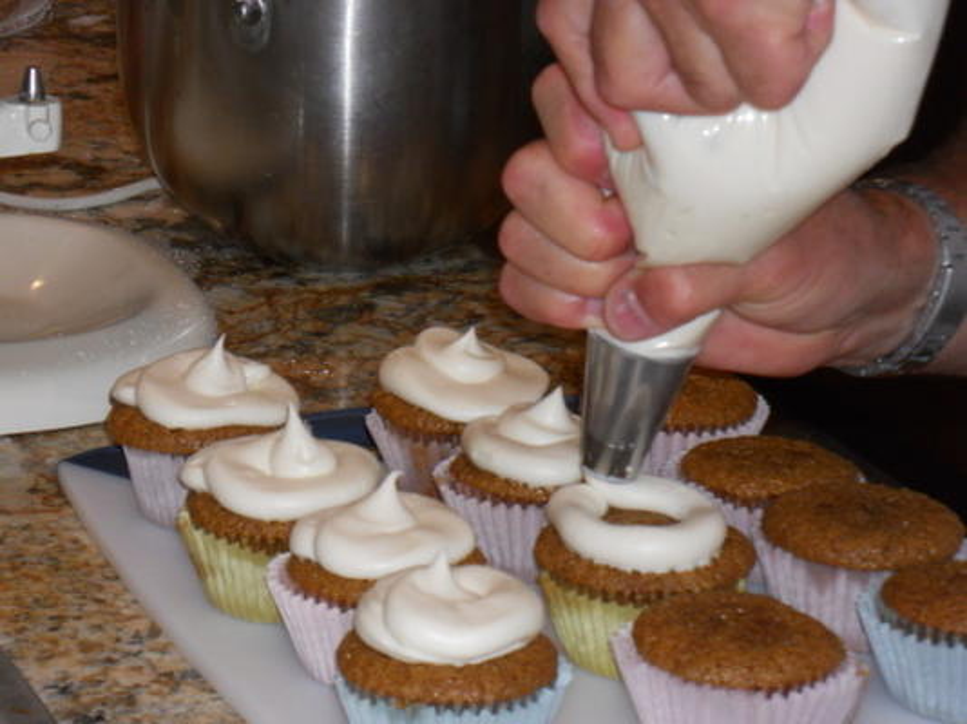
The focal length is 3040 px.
Input: What does the cupcake at 629,558 measure across? (Unit: cm)
Output: 6.2 cm.
Input: Check which of the cupcake at 629,558 and the metal piping tip is farther from the camera.
Output: The cupcake.
Input: How much distance separates the camera from the white frosting swirl at 281,473? (Unit: cm)
Output: 99.5 cm.
Input: Estimate depth: the cupcake liner at 308,621. (Unit: cm)
Output: 94.6 cm.
